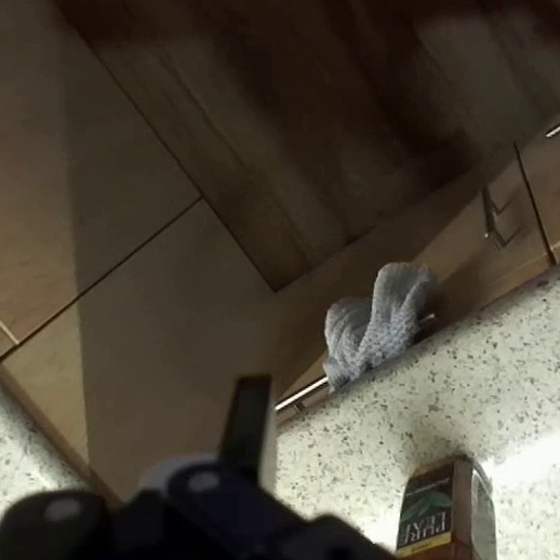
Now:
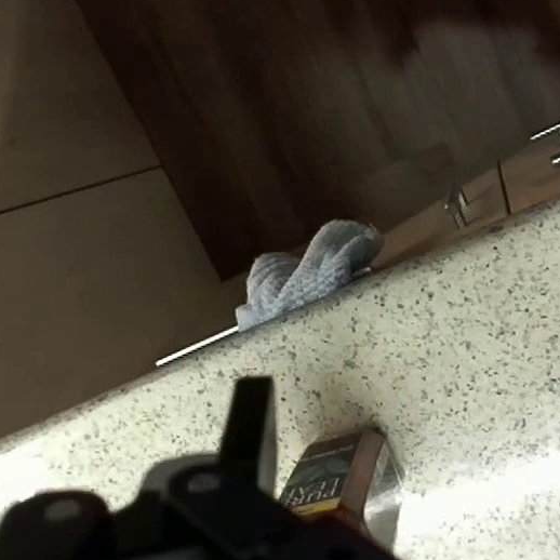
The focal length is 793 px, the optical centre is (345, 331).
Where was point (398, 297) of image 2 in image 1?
[467, 350]
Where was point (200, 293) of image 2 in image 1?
[259, 309]
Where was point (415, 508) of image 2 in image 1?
[505, 514]
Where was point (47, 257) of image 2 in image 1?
[132, 319]
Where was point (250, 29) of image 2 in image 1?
[262, 54]
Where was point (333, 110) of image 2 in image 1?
[352, 117]
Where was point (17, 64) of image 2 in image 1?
[68, 142]
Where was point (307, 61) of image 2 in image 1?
[320, 75]
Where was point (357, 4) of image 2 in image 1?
[359, 15]
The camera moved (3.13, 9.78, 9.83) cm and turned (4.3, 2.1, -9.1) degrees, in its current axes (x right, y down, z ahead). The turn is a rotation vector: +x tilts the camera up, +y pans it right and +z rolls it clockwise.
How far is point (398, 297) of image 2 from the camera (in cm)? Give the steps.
Same point in image 1: (467, 350)
Lens distortion: small
Without the rotation = (467, 350) rotated by (-4.3, -2.1, 9.1) degrees = (429, 426)
Shift in y = 426 - 297 = 129 px
Pixels from centre = 426 - 331 = 95 px
Depth = (focal length * move down - pixels from centre * move ahead) / shift = (793 * 9.78 - 95 * 9.83) / 129 = (7755.54 - 933.85) / 129 = 6821.69 / 129 = 52.9 cm
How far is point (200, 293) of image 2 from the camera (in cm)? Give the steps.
Same point in image 1: (259, 309)
Lens distortion: small
Without the rotation = (259, 309) rotated by (-4.3, -2.1, 9.1) degrees = (229, 353)
Shift in y = 353 - 293 = 60 px
Pixels from centre = 353 - 331 = 22 px
Depth = (focal length * move down - pixels from centre * move ahead) / shift = (793 * 9.78 - 22 * 9.83) / 60 = (7755.54 - 216.26) / 60 = 7539.28 / 60 = 125.7 cm
